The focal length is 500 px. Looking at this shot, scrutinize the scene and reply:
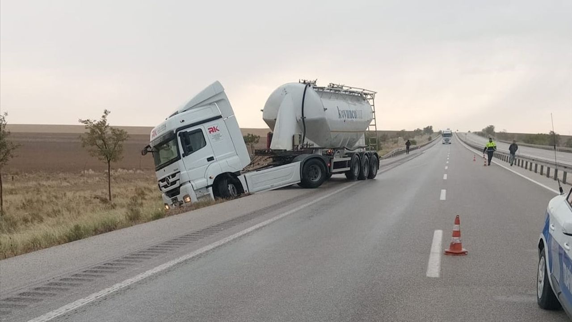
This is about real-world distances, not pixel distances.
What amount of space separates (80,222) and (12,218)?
24.0ft

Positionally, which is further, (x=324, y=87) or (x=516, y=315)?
(x=324, y=87)

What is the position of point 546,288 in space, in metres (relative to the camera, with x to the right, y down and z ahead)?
(2.43, 1.19, 4.66)

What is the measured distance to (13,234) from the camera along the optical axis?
12.7 meters

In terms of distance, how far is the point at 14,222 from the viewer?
16.6m

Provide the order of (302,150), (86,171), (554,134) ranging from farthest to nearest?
(86,171) → (302,150) → (554,134)

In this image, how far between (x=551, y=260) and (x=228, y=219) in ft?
25.5

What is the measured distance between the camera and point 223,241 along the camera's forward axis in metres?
8.55

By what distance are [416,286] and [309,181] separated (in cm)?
1250

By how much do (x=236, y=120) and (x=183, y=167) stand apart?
2.47 m

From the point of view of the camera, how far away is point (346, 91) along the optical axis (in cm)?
2103

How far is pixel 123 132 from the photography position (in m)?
27.2

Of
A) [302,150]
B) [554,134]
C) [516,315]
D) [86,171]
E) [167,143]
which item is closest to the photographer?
[516,315]

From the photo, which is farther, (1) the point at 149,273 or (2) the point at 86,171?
(2) the point at 86,171

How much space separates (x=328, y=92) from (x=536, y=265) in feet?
44.8

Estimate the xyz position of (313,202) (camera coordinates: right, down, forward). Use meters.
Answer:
(0.78, 1.17, 13.97)

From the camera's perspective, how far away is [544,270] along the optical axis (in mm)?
4676

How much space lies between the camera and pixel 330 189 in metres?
17.9

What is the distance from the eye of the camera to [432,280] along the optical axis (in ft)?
19.5

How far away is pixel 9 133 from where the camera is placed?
2194 centimetres

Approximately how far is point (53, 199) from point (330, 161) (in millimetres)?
14108

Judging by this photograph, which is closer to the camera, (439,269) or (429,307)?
(429,307)

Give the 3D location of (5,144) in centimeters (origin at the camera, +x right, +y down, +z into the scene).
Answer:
(-1207, -70, 2145)
